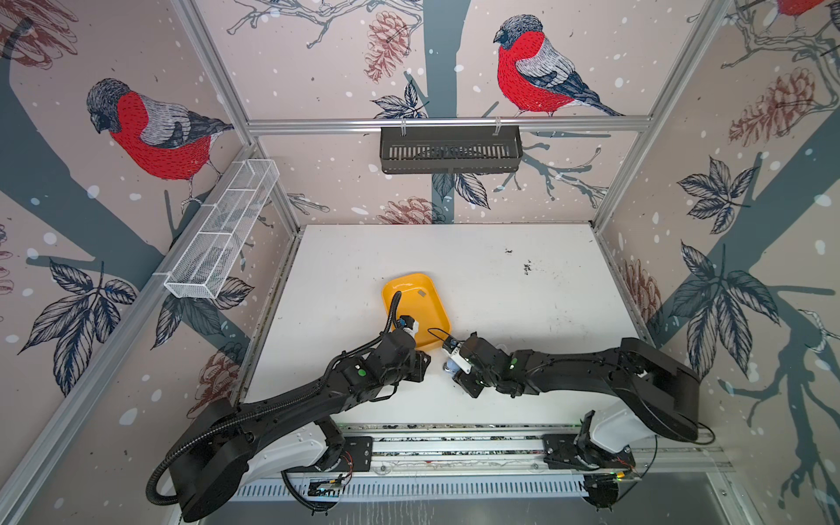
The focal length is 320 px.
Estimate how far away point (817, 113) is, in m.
0.523
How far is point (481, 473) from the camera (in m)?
0.726
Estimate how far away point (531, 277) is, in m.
1.086
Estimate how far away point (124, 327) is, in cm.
56.7
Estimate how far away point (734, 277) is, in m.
0.683
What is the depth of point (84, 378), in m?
0.507
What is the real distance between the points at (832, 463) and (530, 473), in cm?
51.1
